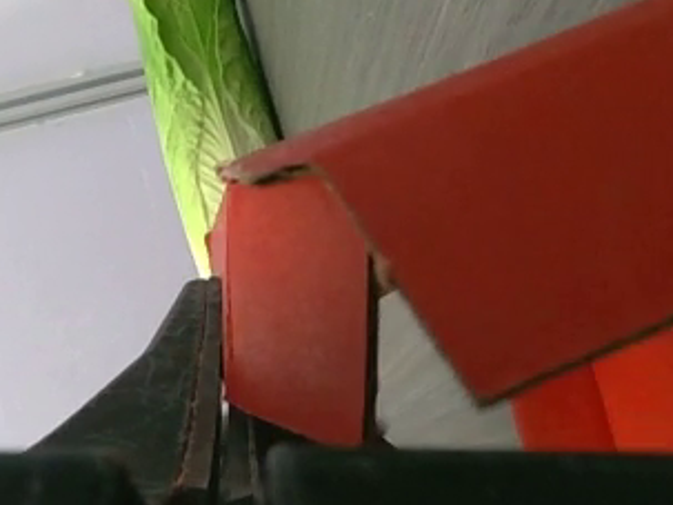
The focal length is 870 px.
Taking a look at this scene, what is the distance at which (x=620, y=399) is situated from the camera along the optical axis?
0.194m

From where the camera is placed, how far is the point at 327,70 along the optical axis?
1.314 ft

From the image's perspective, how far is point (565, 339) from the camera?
0.070 meters

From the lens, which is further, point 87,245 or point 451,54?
point 87,245

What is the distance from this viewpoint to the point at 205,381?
0.327 ft

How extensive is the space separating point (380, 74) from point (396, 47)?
26 mm

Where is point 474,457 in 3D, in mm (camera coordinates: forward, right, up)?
(36, 5, -8)

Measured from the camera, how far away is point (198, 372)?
102mm

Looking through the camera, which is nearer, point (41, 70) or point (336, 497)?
point (336, 497)

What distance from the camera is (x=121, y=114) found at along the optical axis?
0.892 metres

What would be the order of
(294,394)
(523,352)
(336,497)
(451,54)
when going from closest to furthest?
1. (336,497)
2. (523,352)
3. (294,394)
4. (451,54)

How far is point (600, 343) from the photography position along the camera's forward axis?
0.228ft

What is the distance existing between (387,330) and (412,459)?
1.298 feet

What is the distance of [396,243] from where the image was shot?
0.242 ft

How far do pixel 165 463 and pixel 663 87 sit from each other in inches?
2.18

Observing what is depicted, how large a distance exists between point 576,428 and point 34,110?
77.3 cm

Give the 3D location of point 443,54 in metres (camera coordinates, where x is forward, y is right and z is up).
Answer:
(0.254, 0.030, 0.057)

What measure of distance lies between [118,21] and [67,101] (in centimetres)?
12.2

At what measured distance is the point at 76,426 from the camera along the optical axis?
0.085 meters

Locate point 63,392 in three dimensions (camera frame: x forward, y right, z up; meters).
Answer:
(0.829, -0.265, -0.136)

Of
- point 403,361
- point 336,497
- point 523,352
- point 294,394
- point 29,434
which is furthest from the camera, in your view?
point 29,434

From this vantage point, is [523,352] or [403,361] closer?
[523,352]

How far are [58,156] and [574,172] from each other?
0.859m
